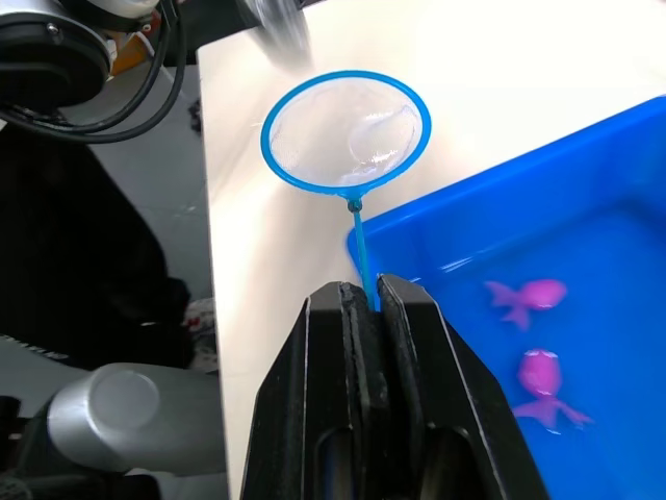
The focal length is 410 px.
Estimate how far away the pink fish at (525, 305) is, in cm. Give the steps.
Actual size ≈ 2.5 cm
Edge pixels: (525, 284), (527, 327)
Size in the image = √((527 - 525)² + (327 - 284)²) = 43 px
Depth = focal length × actual size / size in the image = 410 × 2.5 / 43 = 23.8 cm
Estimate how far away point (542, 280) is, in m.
0.233
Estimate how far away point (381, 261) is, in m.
0.224
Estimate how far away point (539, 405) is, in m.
0.197
